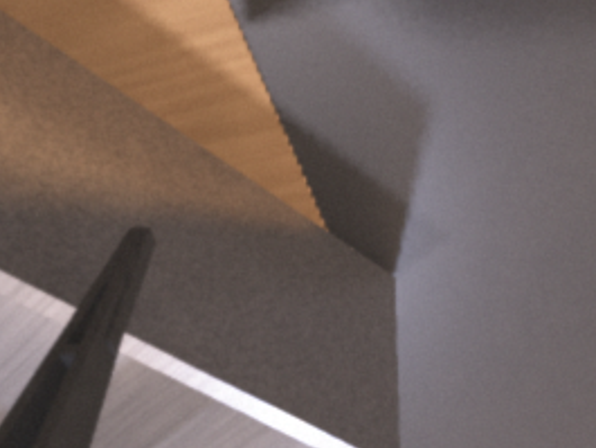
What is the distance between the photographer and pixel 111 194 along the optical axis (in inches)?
6.88

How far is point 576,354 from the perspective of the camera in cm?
25.7

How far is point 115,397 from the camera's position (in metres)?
0.281

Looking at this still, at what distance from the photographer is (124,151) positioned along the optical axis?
0.609ft

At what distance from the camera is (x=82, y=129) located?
180 millimetres
